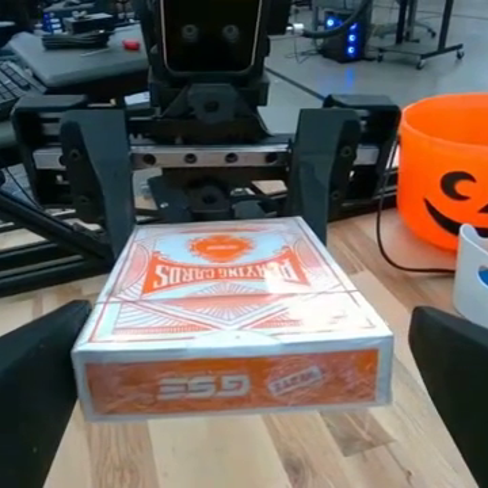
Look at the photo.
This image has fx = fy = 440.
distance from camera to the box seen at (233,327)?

97 mm

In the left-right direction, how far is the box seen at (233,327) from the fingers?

left: 6 mm

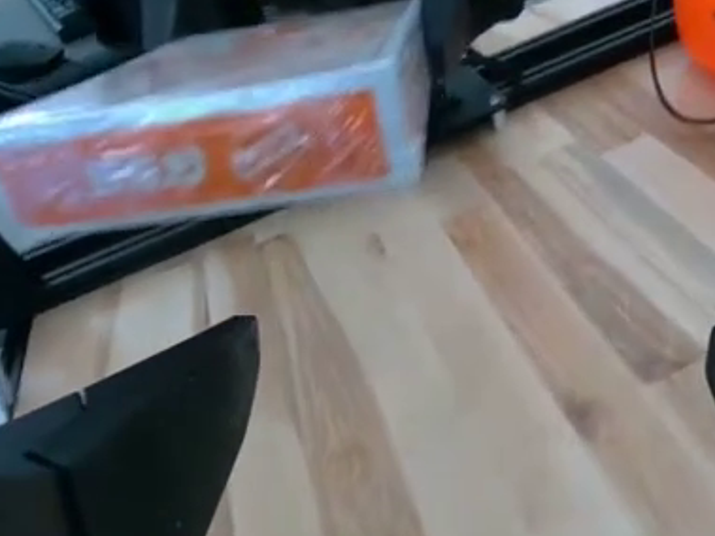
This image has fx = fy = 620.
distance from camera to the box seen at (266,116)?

86 mm

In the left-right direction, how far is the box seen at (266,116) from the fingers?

left: 33 mm

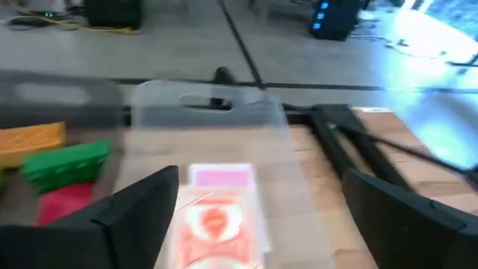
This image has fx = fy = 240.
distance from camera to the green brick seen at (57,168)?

204 mm

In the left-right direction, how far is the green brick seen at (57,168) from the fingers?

left: 166 mm

